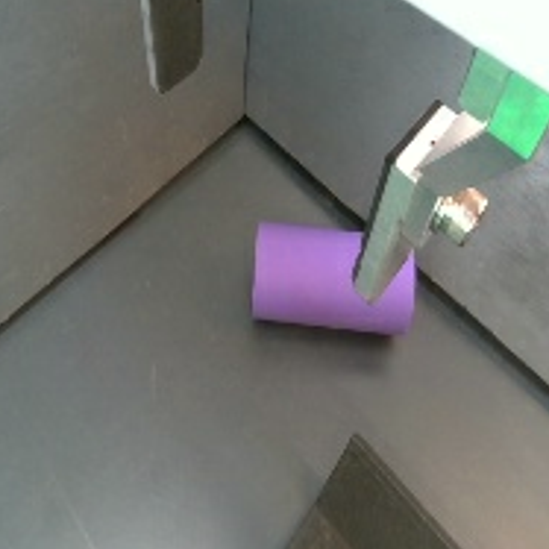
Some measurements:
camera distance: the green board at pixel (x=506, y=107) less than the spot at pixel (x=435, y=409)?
yes
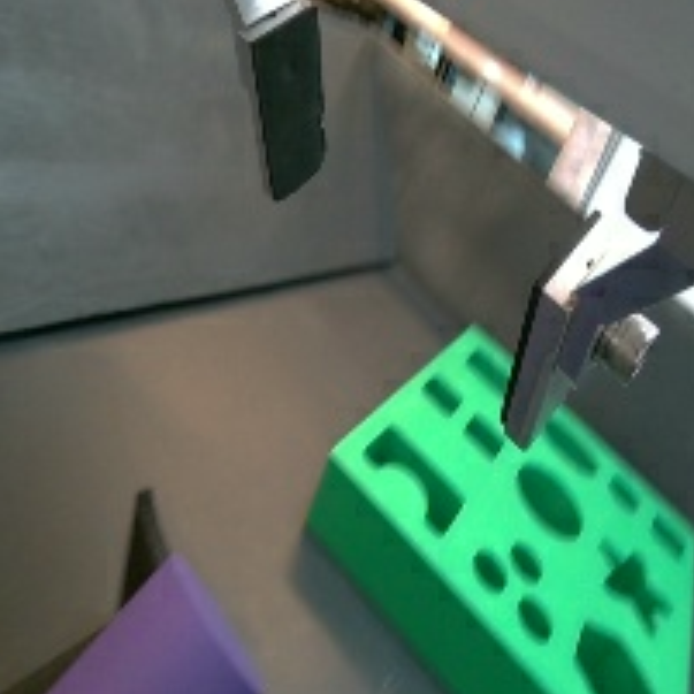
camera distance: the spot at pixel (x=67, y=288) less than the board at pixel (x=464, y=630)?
no
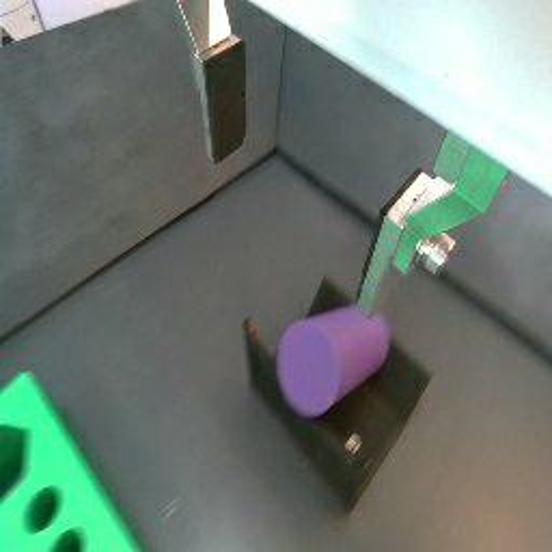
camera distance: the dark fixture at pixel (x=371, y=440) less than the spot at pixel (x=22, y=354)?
yes
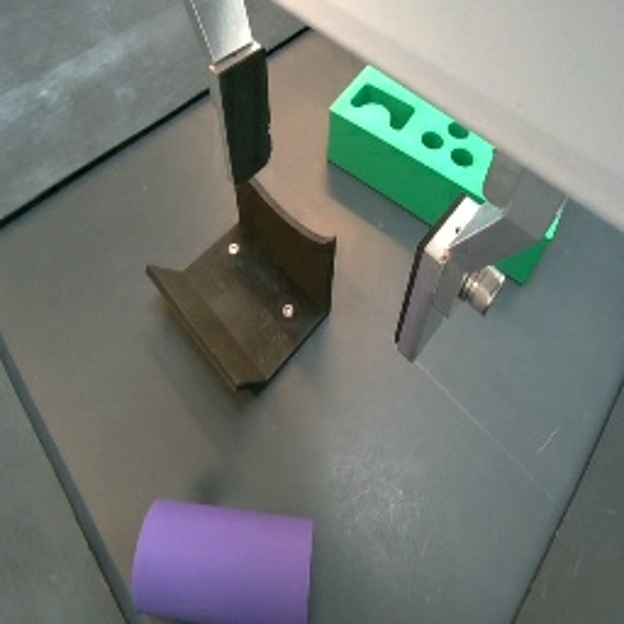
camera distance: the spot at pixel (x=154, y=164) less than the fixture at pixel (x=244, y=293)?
no
